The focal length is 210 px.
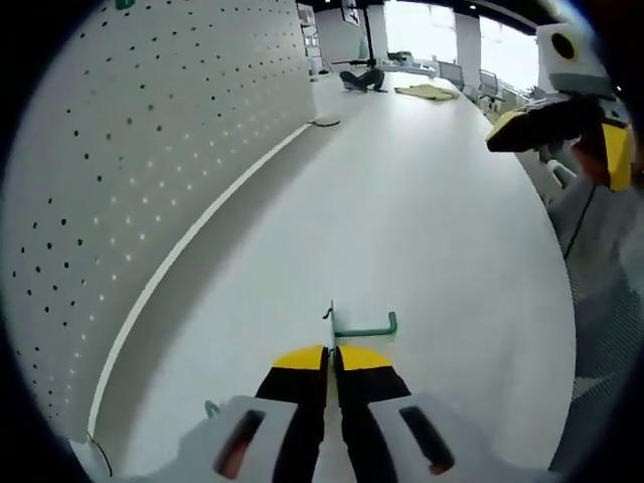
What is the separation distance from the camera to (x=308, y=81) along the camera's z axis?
1.076 ft

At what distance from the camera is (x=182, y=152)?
0.555ft

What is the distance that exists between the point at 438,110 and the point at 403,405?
2.033 feet

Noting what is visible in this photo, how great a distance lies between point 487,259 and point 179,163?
1.020 feet

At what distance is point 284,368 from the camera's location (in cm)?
7.7

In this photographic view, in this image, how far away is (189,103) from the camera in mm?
150

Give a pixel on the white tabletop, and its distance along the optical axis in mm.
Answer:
(423, 211), 190 mm

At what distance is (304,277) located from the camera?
162mm

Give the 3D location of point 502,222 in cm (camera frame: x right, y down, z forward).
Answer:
(18.7, -2.5, 16.8)

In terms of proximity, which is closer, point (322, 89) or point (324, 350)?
point (324, 350)

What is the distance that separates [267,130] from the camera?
28.2cm

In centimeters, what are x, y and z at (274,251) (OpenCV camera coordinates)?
(-4.6, 0.4, 18.2)

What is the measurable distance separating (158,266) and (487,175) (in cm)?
42.4

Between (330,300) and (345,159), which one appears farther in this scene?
(345,159)

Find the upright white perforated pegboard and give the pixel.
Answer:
[131, 151]

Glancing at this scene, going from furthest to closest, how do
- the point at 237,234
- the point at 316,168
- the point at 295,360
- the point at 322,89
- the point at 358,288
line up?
the point at 322,89
the point at 316,168
the point at 237,234
the point at 358,288
the point at 295,360

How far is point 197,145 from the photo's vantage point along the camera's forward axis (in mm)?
184

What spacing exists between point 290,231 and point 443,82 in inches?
59.45

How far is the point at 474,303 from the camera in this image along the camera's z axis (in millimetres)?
126

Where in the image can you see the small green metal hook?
(355, 332)
